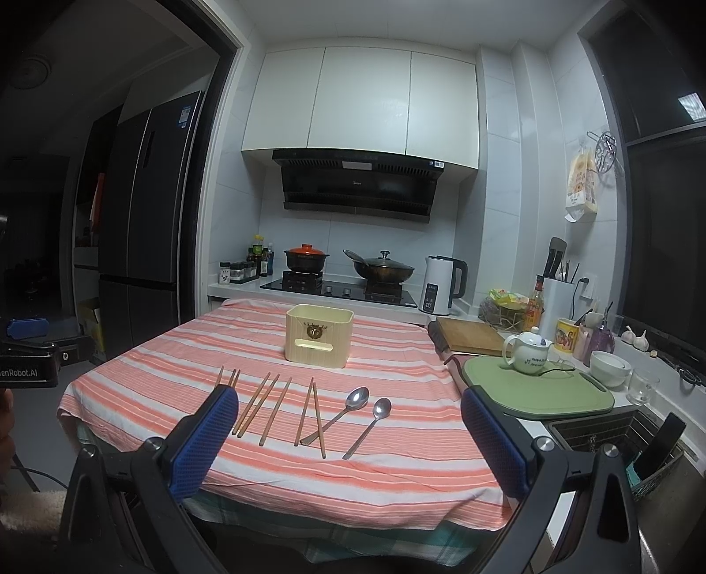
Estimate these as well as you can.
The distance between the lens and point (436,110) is 1.08 m.
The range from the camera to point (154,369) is 0.51 m.
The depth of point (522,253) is 1.03 m.
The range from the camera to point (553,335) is 0.82 m.
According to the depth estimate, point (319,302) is 1.14 m from the camera.
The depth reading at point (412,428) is 0.45 m.
